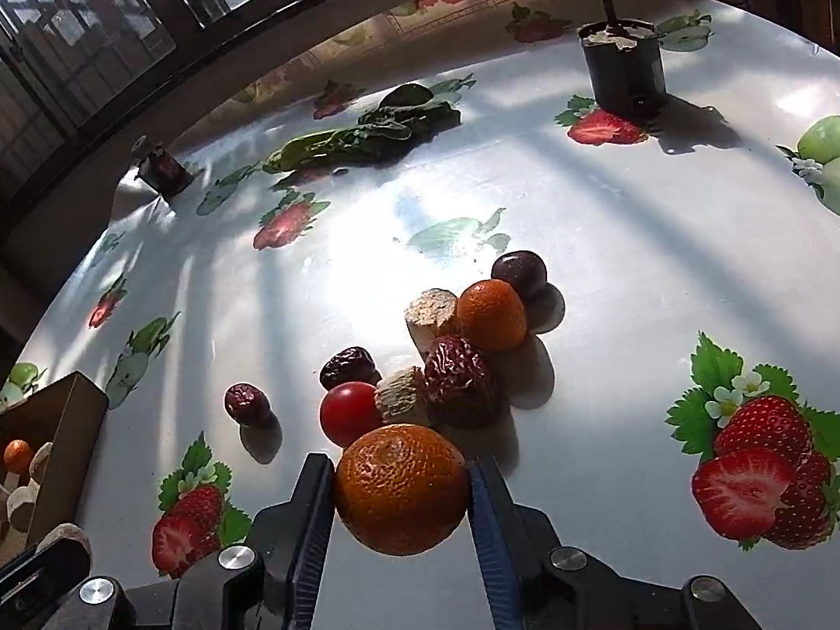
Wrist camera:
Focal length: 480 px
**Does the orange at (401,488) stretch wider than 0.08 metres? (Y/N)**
N

